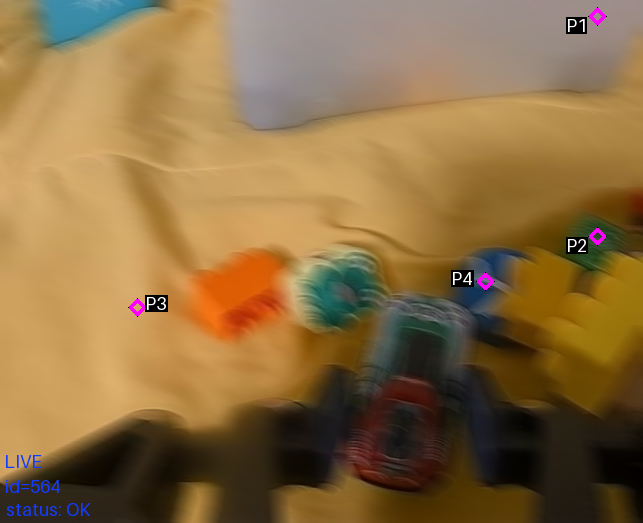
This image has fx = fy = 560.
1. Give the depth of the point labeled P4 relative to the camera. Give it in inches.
~7.6 inches
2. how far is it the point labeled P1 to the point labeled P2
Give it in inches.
~5.5 inches
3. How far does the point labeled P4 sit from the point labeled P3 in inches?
~4.9 inches
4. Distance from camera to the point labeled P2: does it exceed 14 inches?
no
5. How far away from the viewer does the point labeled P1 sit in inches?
~9.8 inches
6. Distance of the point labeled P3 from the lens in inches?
~7.6 inches
